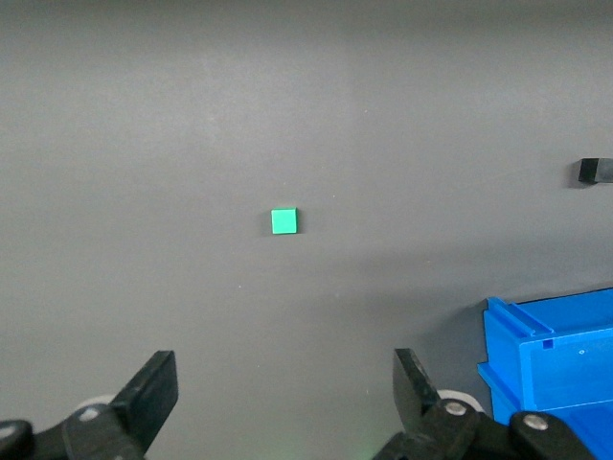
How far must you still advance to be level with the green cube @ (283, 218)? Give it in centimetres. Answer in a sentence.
Measured along the approach axis, the fingertips are short of the green cube @ (283, 218) by 40.8 cm.

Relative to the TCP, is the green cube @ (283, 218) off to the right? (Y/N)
N.

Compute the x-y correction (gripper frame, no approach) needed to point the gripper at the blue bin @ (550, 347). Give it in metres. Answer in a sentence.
It's 0.315 m right and 0.108 m down in the gripper's frame.

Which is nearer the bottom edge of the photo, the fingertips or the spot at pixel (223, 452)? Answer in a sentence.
The spot at pixel (223, 452) is nearer the bottom of the photo than the fingertips.

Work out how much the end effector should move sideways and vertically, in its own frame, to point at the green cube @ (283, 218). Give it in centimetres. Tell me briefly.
Go 2.9 cm left and 5.1 cm up.

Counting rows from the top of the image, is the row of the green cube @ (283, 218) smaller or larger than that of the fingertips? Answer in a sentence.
The row number is smaller for the green cube @ (283, 218).

